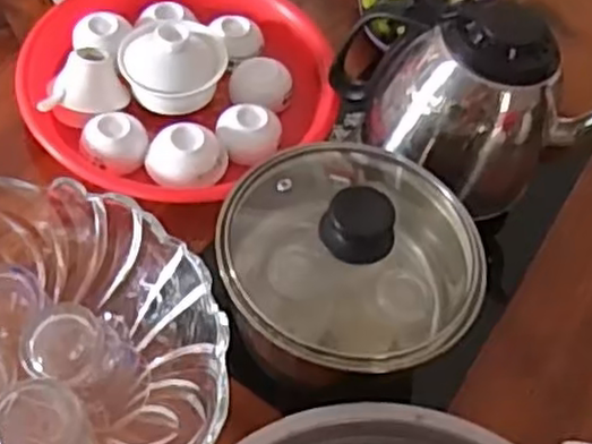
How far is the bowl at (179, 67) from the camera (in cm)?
64.1
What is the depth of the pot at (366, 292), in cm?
51.6
